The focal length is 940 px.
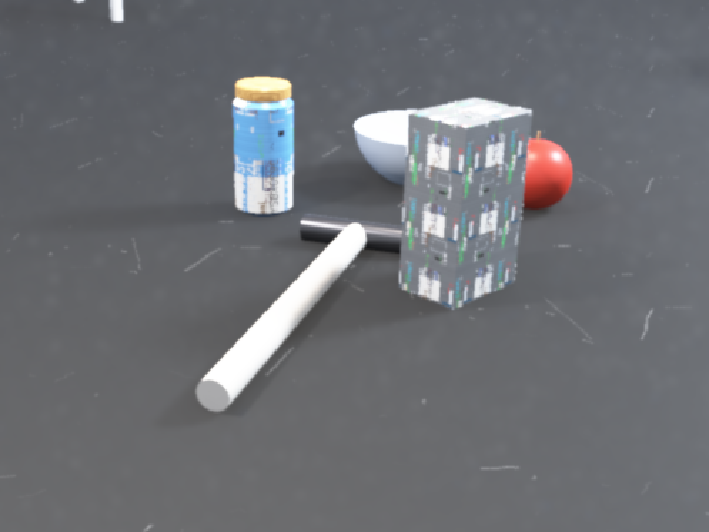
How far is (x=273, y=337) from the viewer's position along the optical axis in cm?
69.3

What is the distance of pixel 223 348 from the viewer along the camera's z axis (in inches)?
28.19

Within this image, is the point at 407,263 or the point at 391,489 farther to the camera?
the point at 407,263

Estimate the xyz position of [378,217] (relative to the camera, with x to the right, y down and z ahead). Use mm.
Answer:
(26, -52, 1002)

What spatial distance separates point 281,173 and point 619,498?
53.3 cm

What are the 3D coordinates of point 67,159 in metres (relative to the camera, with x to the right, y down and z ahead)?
(-0.358, -0.134, 1.168)

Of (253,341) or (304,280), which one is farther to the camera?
(304,280)

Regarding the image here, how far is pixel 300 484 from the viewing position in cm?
56.0

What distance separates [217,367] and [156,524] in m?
0.141

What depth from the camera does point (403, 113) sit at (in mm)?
1178

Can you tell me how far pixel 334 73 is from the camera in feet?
5.627

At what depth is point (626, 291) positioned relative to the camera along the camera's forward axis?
2.757 ft

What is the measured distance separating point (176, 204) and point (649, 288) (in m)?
0.498

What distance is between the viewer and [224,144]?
125.0 centimetres

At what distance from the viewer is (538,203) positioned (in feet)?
3.324

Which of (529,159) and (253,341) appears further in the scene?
(529,159)

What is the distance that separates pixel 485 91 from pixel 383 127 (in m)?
0.489
